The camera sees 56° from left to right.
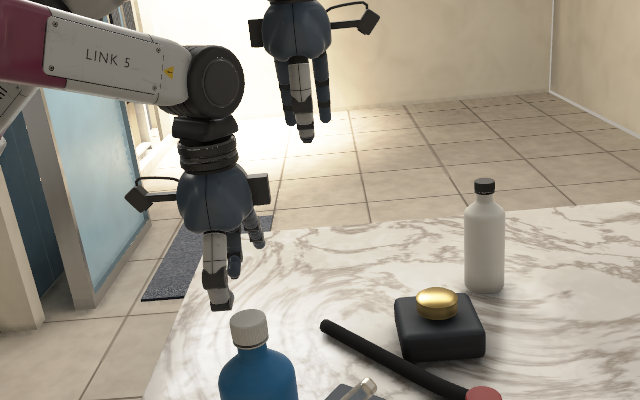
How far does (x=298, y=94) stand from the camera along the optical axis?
66.4 cm

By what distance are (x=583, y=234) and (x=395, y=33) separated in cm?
540.9

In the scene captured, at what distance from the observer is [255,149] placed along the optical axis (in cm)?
534.0

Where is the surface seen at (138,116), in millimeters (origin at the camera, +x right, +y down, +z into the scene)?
(-1682, -774, 5564)

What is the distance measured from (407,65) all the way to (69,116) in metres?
4.199

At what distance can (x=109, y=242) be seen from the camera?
10.465 feet

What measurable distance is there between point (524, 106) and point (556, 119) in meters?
0.613

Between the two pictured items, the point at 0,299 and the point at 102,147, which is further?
the point at 102,147

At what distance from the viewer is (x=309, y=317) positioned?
36.58 inches

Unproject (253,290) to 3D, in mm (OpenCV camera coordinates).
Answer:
(-114, 155, 1027)

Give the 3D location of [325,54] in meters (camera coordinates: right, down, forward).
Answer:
(0.007, -0.175, 0.724)

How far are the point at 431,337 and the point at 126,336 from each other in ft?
6.991

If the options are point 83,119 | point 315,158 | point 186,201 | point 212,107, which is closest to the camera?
point 212,107

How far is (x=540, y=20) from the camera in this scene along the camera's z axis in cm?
616.2

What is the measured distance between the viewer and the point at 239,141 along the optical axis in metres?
5.663

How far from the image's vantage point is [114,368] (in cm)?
240.3

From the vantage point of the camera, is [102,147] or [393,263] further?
[102,147]

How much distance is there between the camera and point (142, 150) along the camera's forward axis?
5390mm

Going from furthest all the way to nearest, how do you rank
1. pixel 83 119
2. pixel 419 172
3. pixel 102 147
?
pixel 419 172
pixel 102 147
pixel 83 119

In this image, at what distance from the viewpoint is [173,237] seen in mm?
3617

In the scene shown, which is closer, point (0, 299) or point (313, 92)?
point (0, 299)

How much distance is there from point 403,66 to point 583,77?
1756mm
